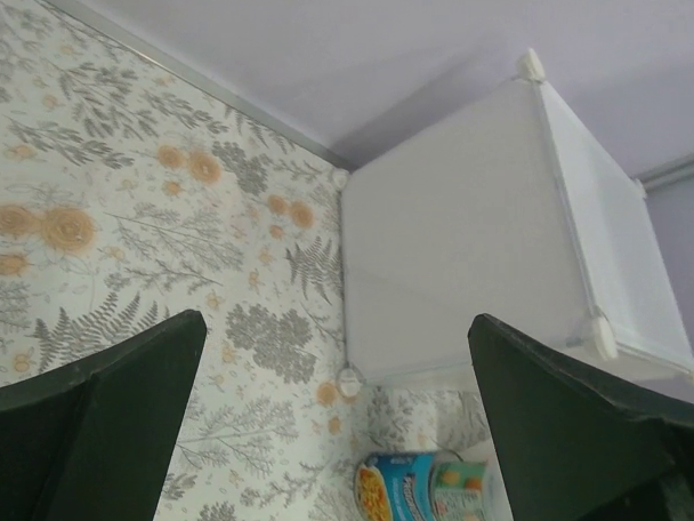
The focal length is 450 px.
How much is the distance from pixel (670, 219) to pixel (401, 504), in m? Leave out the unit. 0.664
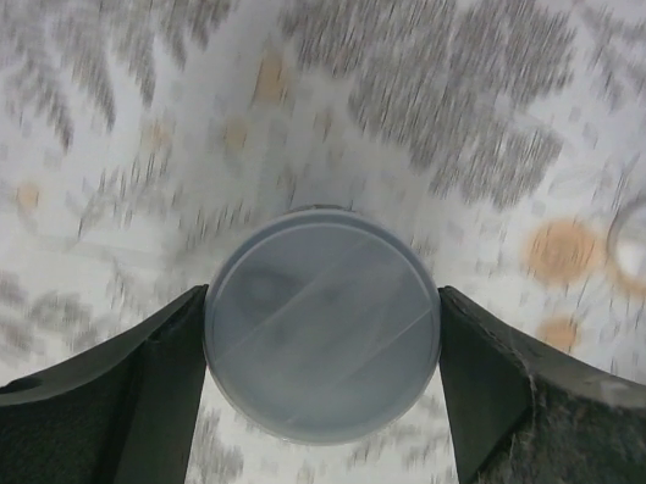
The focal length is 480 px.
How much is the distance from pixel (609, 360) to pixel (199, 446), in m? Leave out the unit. 0.189
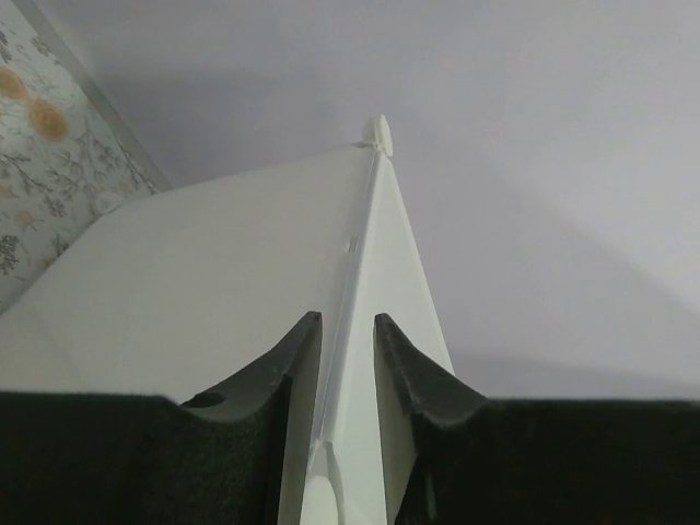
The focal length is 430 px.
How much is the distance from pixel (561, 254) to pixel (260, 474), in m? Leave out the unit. 0.619
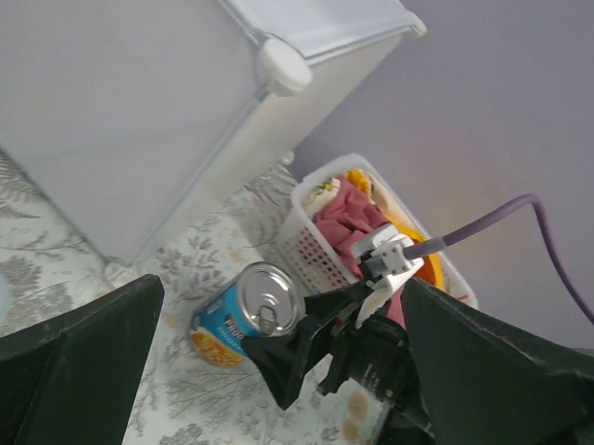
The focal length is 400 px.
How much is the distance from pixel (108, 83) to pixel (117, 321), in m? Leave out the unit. 0.265
